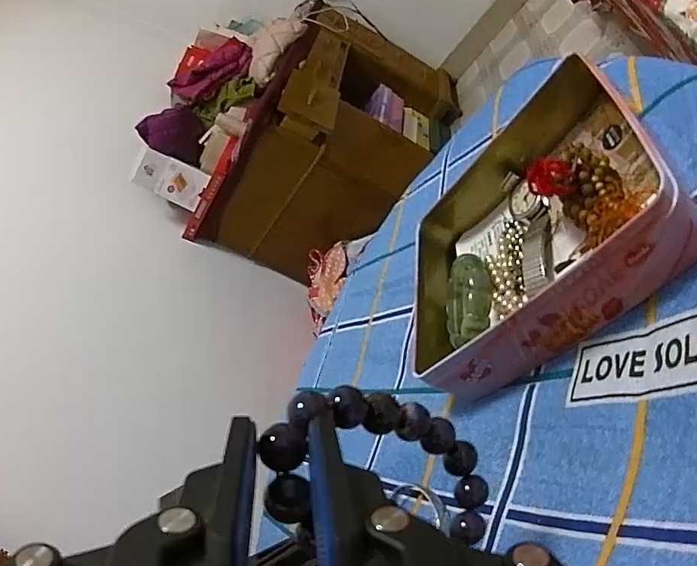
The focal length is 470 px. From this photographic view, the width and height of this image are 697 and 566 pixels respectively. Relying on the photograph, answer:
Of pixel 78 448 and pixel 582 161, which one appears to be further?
pixel 78 448

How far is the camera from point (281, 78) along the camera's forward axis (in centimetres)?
130.3

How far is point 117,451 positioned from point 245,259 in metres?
0.811

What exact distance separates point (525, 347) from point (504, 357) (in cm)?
1.5

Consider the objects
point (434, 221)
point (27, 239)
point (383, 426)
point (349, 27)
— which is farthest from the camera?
point (349, 27)

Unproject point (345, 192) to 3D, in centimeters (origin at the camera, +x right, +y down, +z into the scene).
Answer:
(-0.6, -26.5, 135.4)

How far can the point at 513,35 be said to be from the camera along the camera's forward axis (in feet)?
5.710

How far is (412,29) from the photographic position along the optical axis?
1975mm

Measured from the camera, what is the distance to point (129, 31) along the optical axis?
6.304 feet

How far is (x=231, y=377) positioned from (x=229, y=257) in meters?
0.443

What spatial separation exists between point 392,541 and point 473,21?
2.308m

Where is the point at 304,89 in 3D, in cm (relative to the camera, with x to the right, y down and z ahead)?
(-11.6, -58.1, 130.4)

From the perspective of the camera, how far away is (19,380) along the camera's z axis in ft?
3.317

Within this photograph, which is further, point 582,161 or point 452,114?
point 452,114

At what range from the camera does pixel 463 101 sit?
1975mm

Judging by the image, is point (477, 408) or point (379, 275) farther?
point (379, 275)

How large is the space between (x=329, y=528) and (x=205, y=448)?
4.287ft

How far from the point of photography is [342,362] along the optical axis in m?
0.492

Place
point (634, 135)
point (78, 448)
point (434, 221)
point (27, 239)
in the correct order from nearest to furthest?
1. point (634, 135)
2. point (434, 221)
3. point (78, 448)
4. point (27, 239)

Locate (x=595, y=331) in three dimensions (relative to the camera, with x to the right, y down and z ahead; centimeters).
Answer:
(13.2, 2.3, 22.1)

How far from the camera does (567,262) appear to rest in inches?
10.15

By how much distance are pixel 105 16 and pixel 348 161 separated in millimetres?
1739

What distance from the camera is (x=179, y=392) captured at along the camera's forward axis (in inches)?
50.22
